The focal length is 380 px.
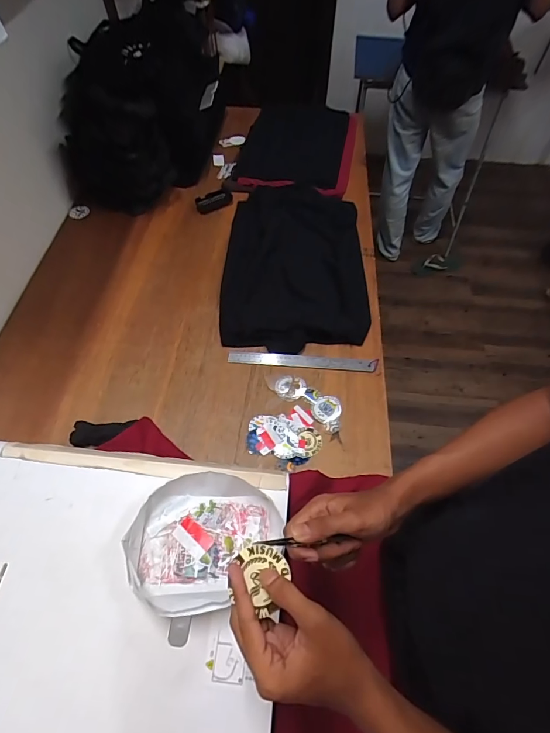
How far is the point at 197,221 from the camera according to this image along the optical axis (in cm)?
111.3

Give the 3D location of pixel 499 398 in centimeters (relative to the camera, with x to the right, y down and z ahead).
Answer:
(102.1, 14.8, 174.6)

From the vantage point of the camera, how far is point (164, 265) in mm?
1014

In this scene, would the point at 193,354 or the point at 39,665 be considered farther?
the point at 193,354

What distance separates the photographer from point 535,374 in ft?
6.051

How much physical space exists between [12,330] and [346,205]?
3.109 feet

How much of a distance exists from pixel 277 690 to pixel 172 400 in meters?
0.586

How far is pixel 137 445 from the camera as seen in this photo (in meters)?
0.729

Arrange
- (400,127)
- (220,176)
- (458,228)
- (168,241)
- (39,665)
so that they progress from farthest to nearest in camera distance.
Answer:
1. (458,228)
2. (400,127)
3. (220,176)
4. (168,241)
5. (39,665)

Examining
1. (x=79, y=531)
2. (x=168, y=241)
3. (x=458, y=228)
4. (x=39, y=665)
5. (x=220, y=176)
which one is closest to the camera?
(x=39, y=665)

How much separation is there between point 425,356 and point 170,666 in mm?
1673

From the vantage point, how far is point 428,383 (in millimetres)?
1775

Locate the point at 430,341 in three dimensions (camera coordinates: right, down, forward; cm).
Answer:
(76.8, -12.3, 189.2)

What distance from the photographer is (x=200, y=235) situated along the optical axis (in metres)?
1.091

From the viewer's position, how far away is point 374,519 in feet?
1.280

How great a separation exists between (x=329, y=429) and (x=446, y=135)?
5.084 feet

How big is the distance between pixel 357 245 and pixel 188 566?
907 mm

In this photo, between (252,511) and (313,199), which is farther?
(313,199)

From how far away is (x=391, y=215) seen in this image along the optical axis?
1.937m

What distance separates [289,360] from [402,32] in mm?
1956

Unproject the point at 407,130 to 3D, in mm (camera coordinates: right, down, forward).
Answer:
(575, -1026, 1664)

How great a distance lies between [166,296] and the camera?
967 millimetres

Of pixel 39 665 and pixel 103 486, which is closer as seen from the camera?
pixel 39 665
